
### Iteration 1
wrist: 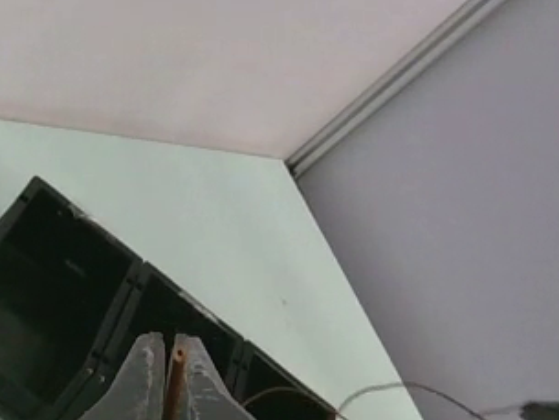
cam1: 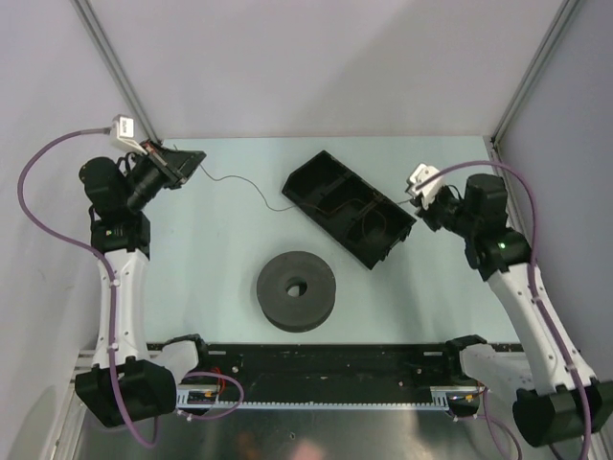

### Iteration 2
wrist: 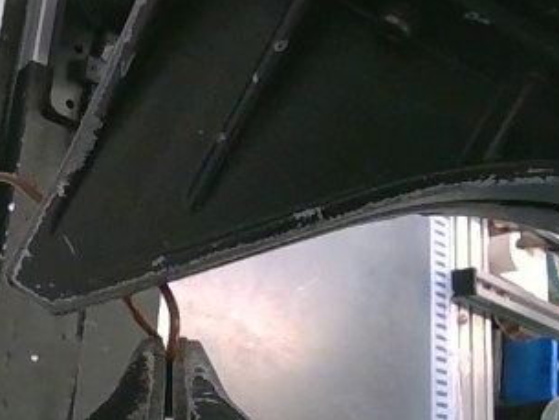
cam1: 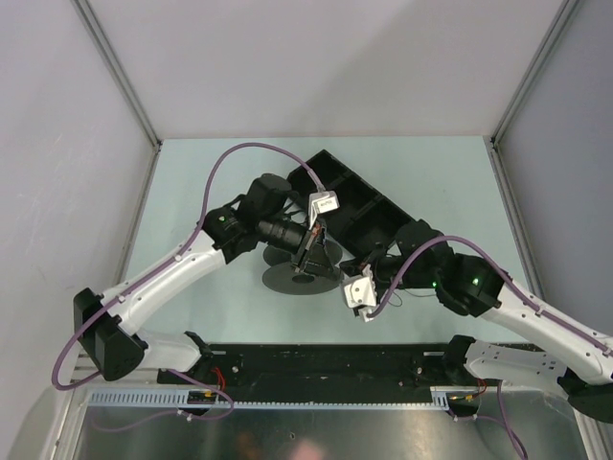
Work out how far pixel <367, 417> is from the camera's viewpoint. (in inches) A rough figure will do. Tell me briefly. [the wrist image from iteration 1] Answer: About 34in.
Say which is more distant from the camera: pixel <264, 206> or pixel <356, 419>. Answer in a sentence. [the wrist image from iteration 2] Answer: It would be pixel <356, 419>.

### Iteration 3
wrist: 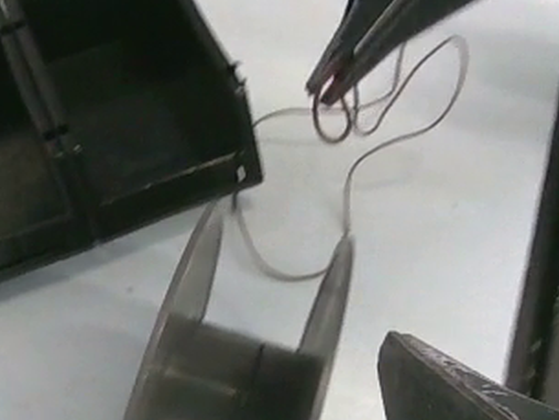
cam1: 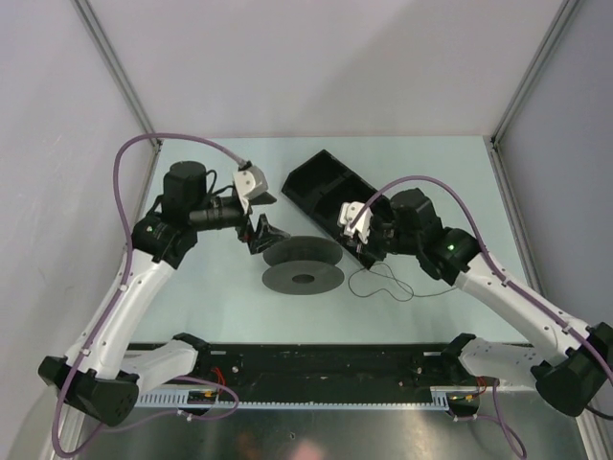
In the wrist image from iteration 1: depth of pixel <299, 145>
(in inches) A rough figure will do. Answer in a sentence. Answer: I'd estimate 44in.
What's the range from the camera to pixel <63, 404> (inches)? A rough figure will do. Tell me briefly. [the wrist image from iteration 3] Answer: Close to 17in.
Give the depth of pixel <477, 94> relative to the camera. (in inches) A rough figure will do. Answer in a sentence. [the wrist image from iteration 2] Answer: Its depth is about 5in.
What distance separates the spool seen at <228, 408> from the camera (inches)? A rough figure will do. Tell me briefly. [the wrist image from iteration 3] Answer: 12in, roughly.
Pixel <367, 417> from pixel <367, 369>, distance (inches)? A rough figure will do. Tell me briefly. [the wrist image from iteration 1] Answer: ~3in
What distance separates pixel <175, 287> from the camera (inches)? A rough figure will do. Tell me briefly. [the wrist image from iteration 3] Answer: Depth: 11in.
